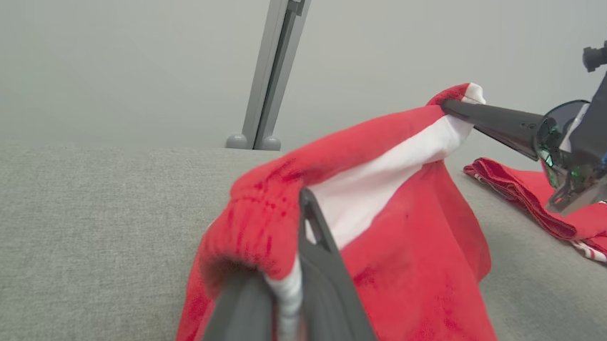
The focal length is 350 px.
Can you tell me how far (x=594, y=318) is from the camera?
0.276m

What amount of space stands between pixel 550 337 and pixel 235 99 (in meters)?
0.553

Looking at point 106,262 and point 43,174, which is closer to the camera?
point 106,262

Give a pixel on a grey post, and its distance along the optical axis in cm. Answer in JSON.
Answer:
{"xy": [281, 37], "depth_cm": 62.3}

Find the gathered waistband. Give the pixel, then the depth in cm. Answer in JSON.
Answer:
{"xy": [259, 230], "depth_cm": 7.5}

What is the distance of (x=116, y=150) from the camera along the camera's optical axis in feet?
1.015

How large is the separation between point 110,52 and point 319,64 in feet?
1.147

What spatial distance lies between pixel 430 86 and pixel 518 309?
0.603 meters

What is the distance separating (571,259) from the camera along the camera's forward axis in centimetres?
34.6

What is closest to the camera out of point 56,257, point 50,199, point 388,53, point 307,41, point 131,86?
point 56,257

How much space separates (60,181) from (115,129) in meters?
0.380

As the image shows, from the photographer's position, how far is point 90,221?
221 mm

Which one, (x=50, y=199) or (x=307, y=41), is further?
(x=307, y=41)

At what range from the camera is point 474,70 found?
78.8 cm

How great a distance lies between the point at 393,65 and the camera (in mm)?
712

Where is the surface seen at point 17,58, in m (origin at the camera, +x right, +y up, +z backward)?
(-0.412, 0.161, -0.486)

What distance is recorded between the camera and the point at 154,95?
58.1 cm

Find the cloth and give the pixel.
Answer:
[410, 273]

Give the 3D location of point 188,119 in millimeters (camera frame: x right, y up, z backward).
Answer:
(-207, 91, -627)

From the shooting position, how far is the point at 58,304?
0.167 meters
